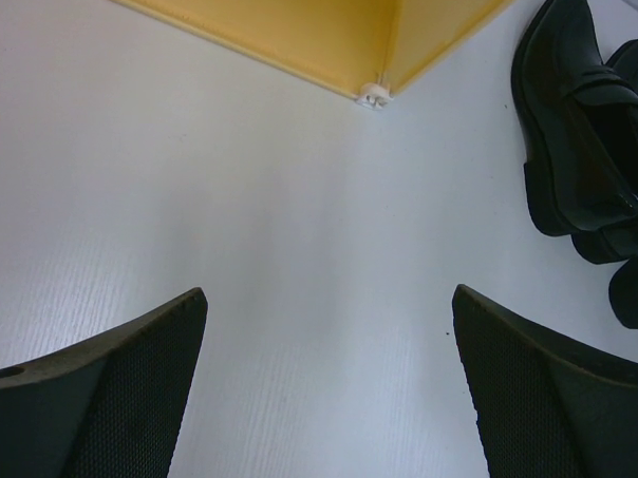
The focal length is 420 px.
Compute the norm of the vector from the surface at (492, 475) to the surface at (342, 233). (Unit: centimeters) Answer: approximately 26.9 centimeters
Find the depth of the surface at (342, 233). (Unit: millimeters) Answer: approximately 367 millimeters
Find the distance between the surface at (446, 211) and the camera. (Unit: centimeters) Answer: approximately 41.6 centimeters
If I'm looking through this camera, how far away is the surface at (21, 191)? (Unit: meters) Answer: approximately 0.280 meters
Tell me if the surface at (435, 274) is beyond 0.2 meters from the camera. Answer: yep
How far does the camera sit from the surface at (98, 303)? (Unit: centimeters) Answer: approximately 28.6 centimeters
